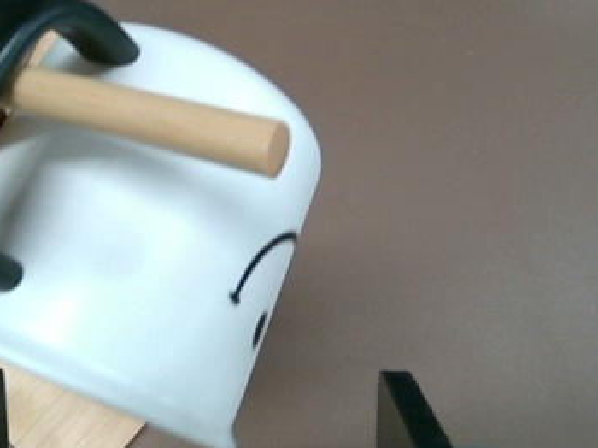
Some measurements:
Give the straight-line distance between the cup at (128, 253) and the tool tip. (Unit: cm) 4.9 cm
